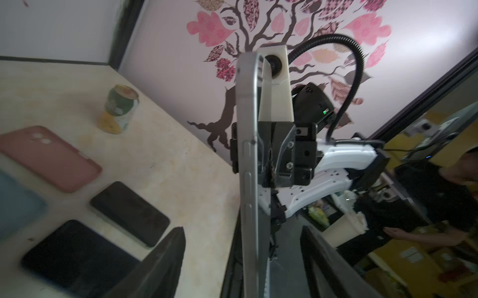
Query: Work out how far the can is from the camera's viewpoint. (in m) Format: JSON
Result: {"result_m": 0.411}
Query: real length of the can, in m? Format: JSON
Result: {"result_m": 0.124}
